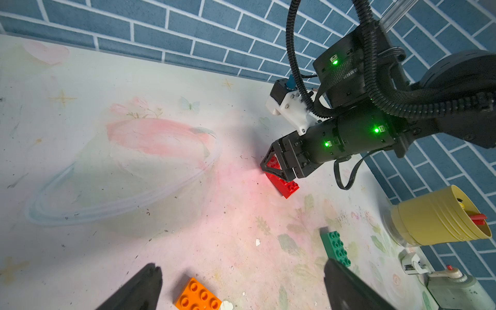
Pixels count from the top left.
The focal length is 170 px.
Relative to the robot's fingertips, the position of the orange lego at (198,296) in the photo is lower.
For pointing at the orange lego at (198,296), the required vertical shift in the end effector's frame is down.
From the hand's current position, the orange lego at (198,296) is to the left.
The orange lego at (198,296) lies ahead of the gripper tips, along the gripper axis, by 5.8 centimeters.
